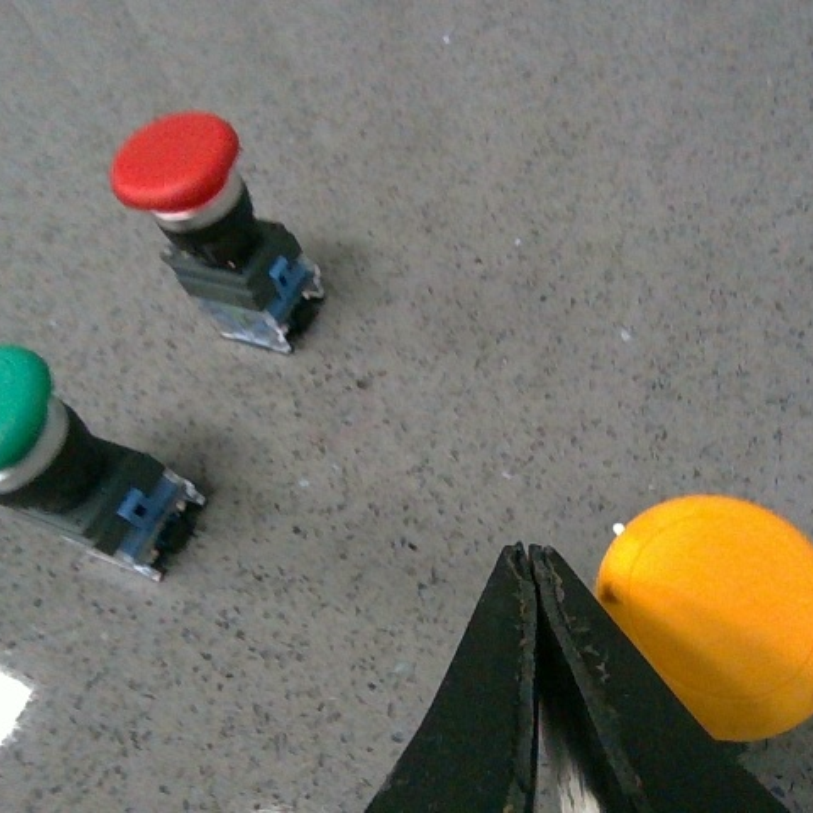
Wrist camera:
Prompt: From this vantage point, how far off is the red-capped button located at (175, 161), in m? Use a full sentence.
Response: In camera coordinates, the red-capped button located at (175, 161) has a depth of 0.188 m.

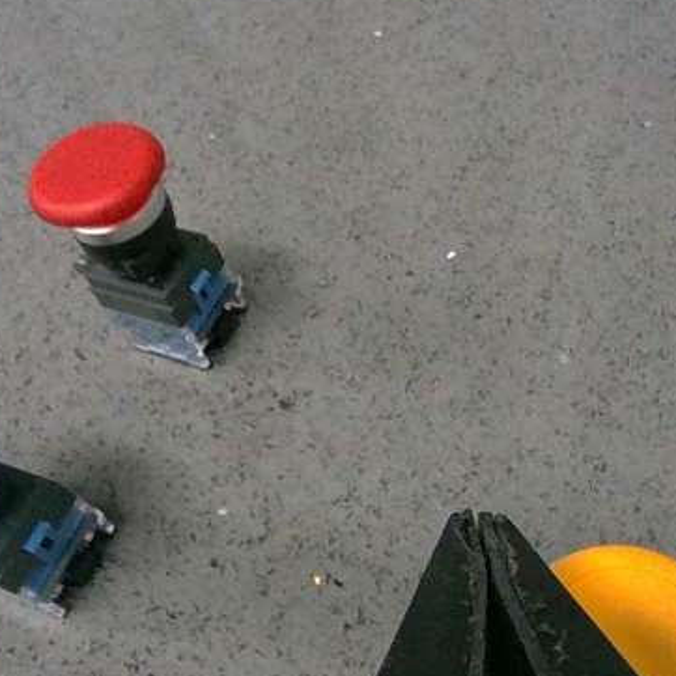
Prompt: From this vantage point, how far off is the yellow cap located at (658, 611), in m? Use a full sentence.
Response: In camera coordinates, the yellow cap located at (658, 611) has a depth of 0.121 m.

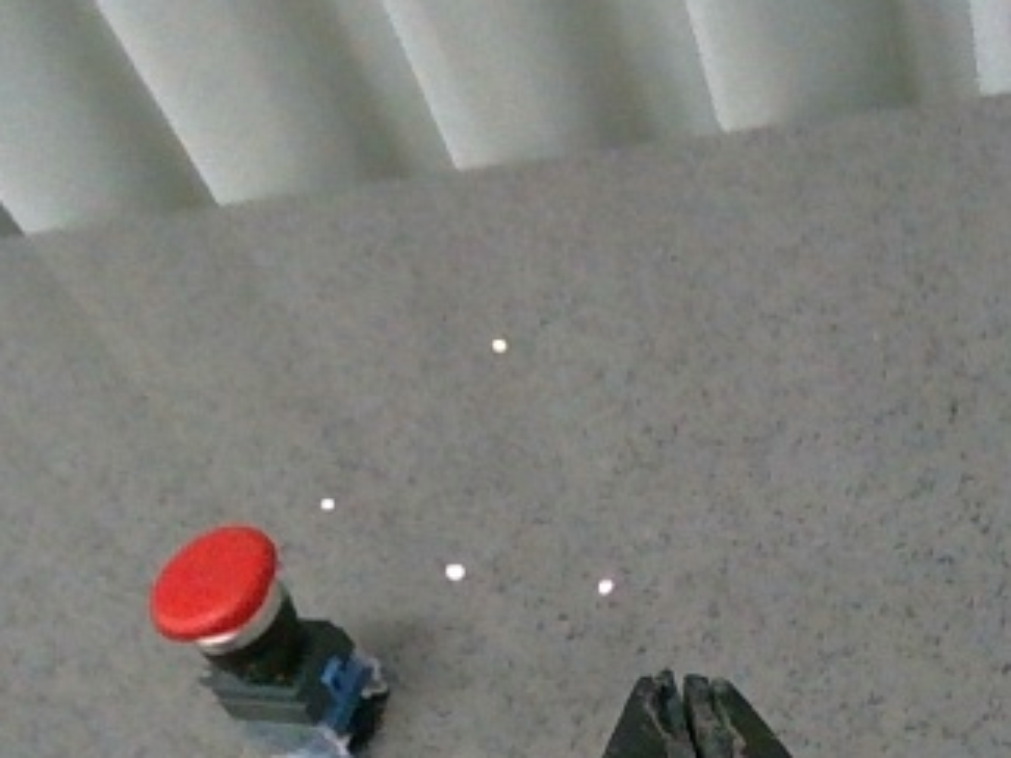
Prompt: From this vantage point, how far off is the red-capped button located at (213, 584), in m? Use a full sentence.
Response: In camera coordinates, the red-capped button located at (213, 584) has a depth of 0.333 m.

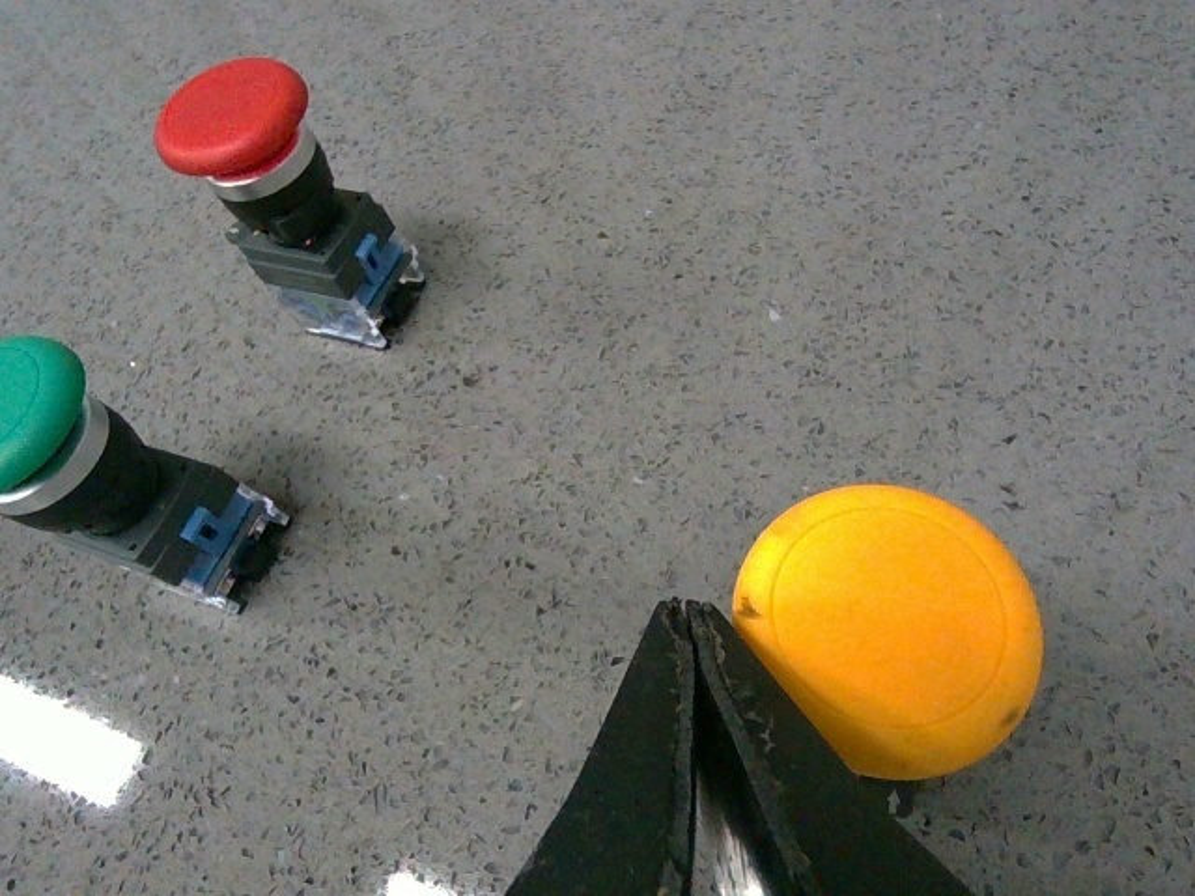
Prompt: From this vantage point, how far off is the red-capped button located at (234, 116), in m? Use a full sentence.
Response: In camera coordinates, the red-capped button located at (234, 116) has a depth of 0.173 m.

